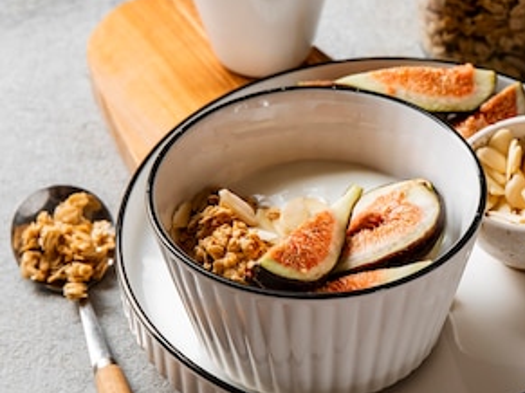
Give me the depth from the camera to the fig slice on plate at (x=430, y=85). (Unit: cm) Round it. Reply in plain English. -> The z-distance from the camera to the fig slice on plate at (x=430, y=85) is 92 centimeters.
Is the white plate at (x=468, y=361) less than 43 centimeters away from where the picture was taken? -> No.
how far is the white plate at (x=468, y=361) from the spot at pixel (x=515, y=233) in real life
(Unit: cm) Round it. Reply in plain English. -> The segment joining the spot at pixel (x=515, y=233) and the white plate at (x=468, y=361) has a length of 5 centimeters.
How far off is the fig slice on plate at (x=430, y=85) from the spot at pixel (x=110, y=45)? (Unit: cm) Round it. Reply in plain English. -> The distance of the spot at pixel (x=110, y=45) from the fig slice on plate at (x=430, y=85) is about 18 centimeters.
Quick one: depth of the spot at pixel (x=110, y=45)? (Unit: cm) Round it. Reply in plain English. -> From where the picture was taken, the spot at pixel (x=110, y=45) is about 102 centimeters away.
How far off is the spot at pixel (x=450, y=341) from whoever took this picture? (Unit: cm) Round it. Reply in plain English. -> The distance between the lens and the spot at pixel (x=450, y=341) is 84 centimeters.
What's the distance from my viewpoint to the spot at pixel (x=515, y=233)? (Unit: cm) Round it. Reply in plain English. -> The z-distance from the camera to the spot at pixel (x=515, y=233) is 84 centimeters.
